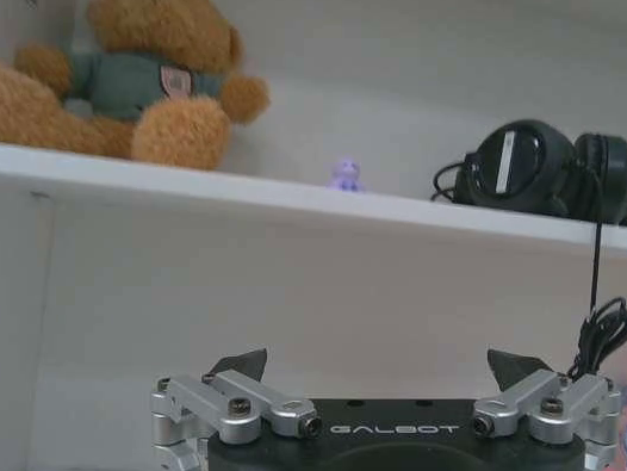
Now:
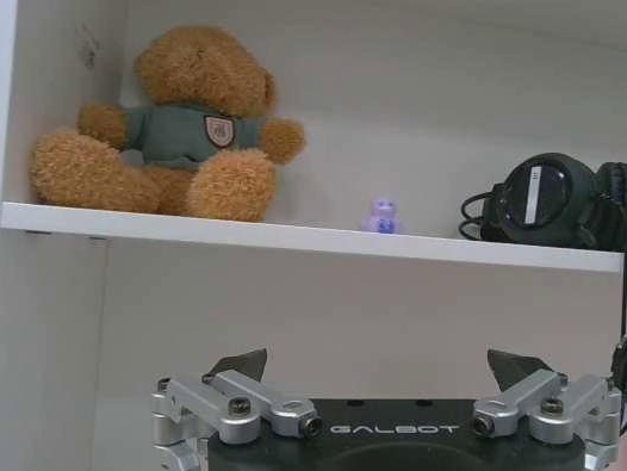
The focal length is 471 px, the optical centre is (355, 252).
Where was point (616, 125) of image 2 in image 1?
[598, 105]
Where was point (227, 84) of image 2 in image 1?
[184, 32]
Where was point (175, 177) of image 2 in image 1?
[124, 129]
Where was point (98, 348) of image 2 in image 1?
[41, 315]
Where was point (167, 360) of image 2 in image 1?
[117, 330]
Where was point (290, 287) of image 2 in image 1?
[251, 258]
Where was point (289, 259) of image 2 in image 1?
[251, 228]
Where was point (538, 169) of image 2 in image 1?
[511, 135]
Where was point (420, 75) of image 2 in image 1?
[396, 41]
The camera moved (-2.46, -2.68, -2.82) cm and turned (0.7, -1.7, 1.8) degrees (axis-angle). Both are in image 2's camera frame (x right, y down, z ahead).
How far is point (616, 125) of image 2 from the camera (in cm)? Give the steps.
Same point in image 1: (598, 105)
Lens distortion: small
With the camera's turn undone = (598, 105) rotated by (-0.7, 1.7, -1.8) degrees = (610, 101)
Shift in y = 101 - 125 = -24 px
Pixels from centre = 101 - 252 = -151 px
Depth = (focal length * move down - pixels from centre * move ahead) / shift = (471 * (-2.68) - (-151) * (-2.82)) / (-24) = (-1262.28 - 425.82) / (-24) = -1688.1 / (-24) = 70.3 cm
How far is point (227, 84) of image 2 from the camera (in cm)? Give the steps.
Same point in image 1: (184, 32)
Lens distortion: small
With the camera's turn undone = (184, 32) rotated by (-0.7, 1.7, -1.8) degrees = (194, 46)
Shift in y = 46 - 84 = -38 px
Pixels from centre = 46 - 252 = -206 px
Depth = (focal length * move down - pixels from centre * move ahead) / shift = (471 * (-2.68) - (-206) * (-2.82)) / (-38) = (-1262.28 - 580.92) / (-38) = -1843.2 / (-38) = 48.5 cm
